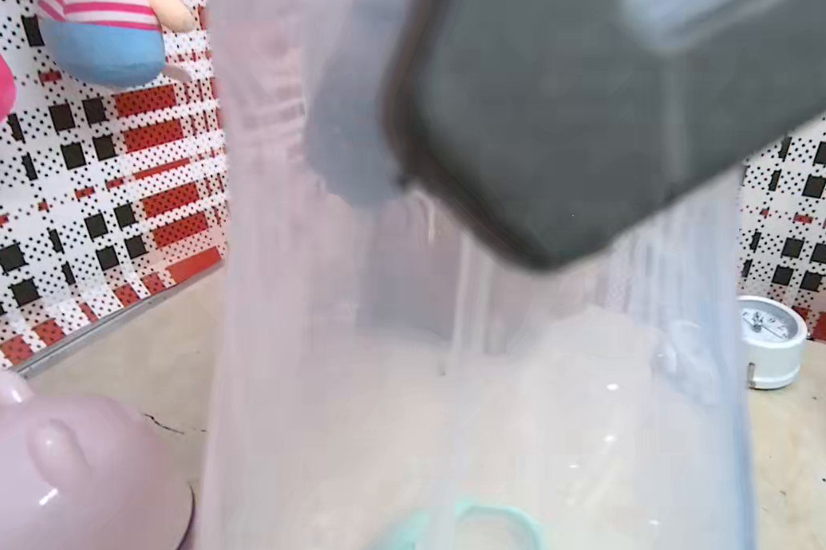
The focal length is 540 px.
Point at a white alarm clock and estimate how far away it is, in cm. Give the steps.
Pixel: (770, 323)
Opposite edges: (770, 299), (781, 387)
Size in pixels = √((781 - 770)² + (387 - 299)²) = 89 px
Real size ≈ 7.9 cm
Depth = focal length × real size / size in pixels = 540 × 7.9 / 89 = 47.9 cm
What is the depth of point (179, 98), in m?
0.596
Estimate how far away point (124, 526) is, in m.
0.163
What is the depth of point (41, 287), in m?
0.516
